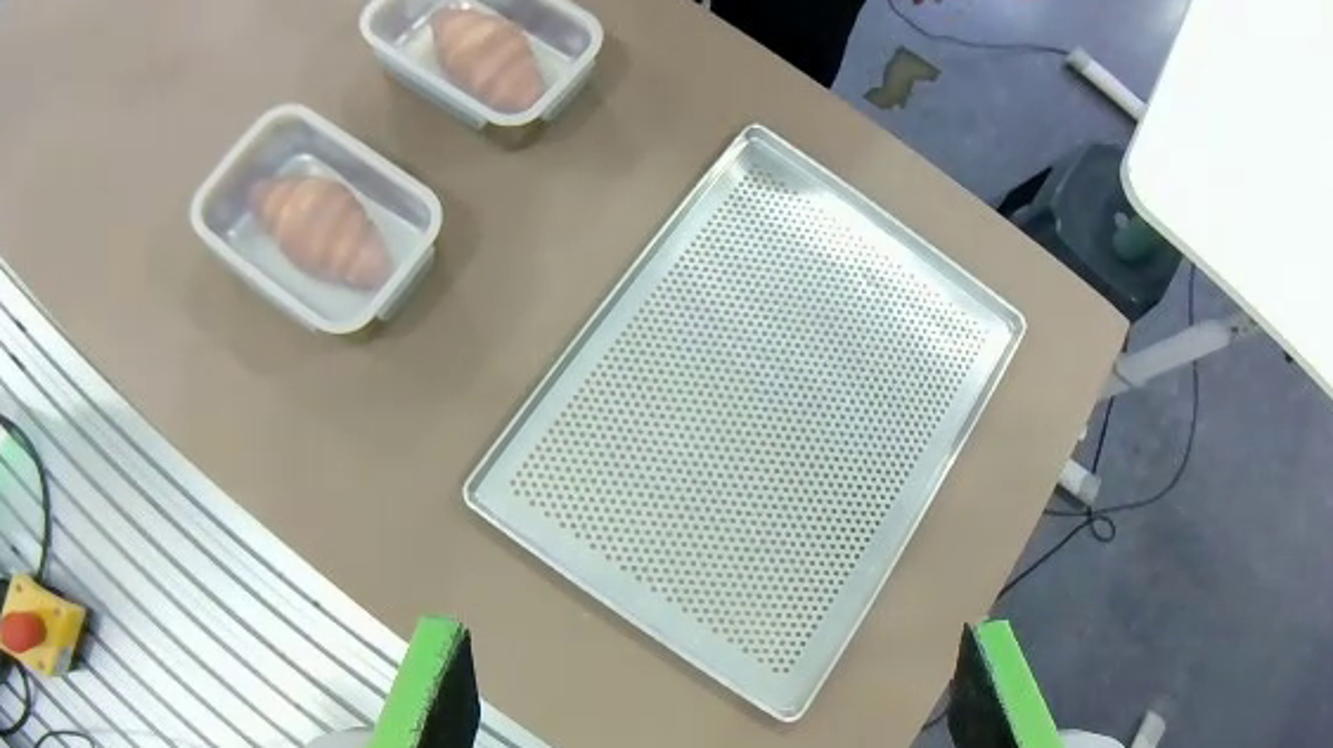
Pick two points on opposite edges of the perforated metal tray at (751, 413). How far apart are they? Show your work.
Physical size ≈ 30.9 cm
Edge pixels: (600, 305), (913, 531)
Apparent size = sqrt((913 - 600)^2 + (531 - 305)^2) = 386 px
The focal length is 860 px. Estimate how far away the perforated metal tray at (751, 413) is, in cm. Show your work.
Depth = focal length * physical size / apparent size = 860 * 30.9 / 386 = 68.8 cm
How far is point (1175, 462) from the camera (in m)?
1.76
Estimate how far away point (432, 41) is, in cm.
70.7
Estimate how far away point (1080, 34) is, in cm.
202.8
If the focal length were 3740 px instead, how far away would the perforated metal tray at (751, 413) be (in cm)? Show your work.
Depth = focal length * physical size / apparent size = 3740 * 30.9 / 386 = 299.4 cm
